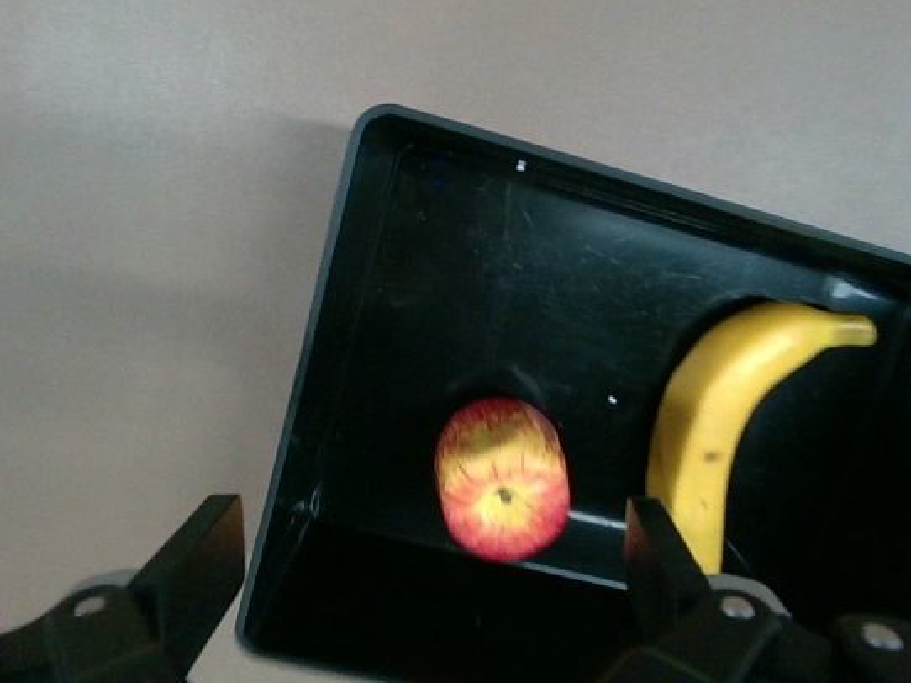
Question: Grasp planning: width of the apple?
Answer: In reality, the apple is 6.3 cm wide.

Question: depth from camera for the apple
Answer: The photo places the apple at a depth of 30.6 cm.

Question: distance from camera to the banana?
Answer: The banana has a depth from the camera of 33.2 cm.

